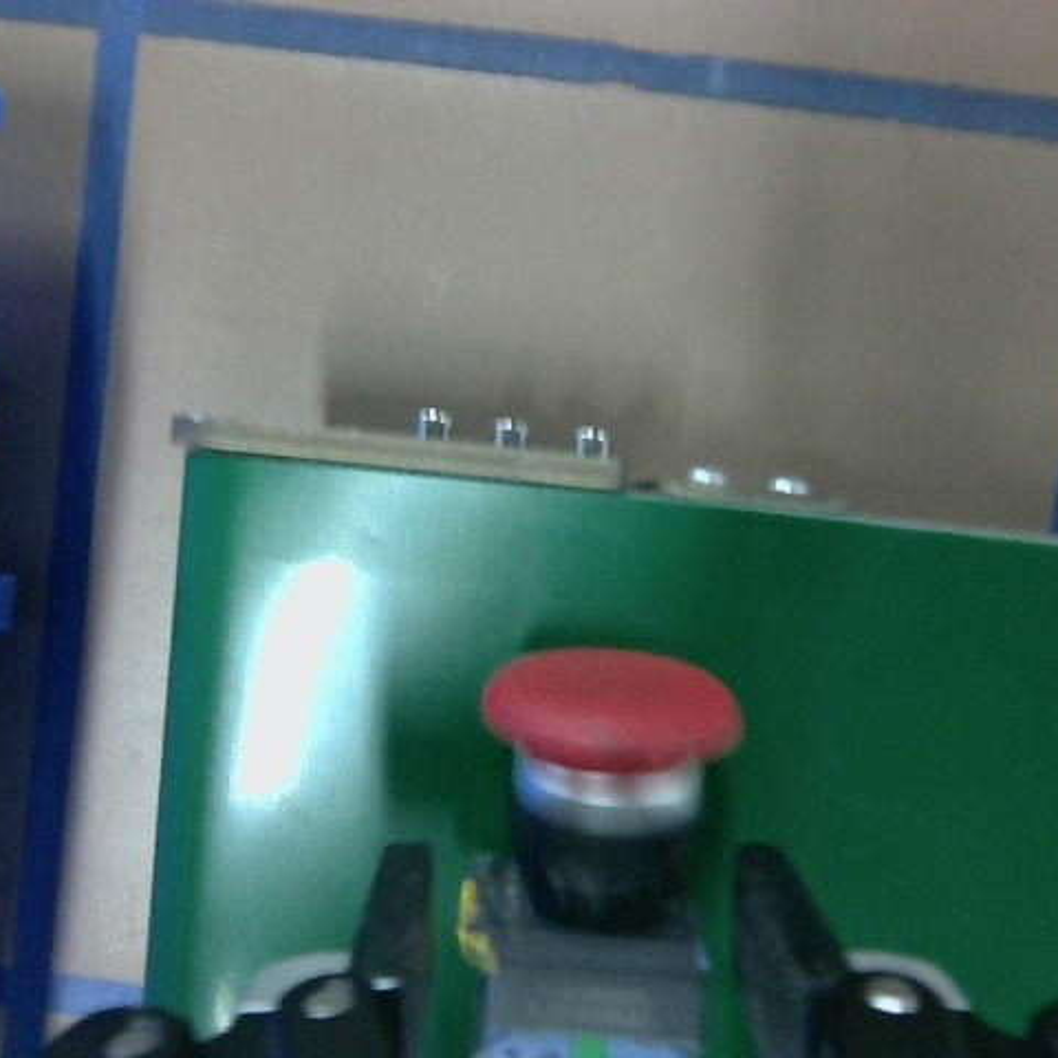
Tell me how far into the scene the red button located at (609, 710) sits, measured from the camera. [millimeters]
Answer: Looks like 160 mm.
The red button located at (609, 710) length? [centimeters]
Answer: Somewhere around 4.3 cm.
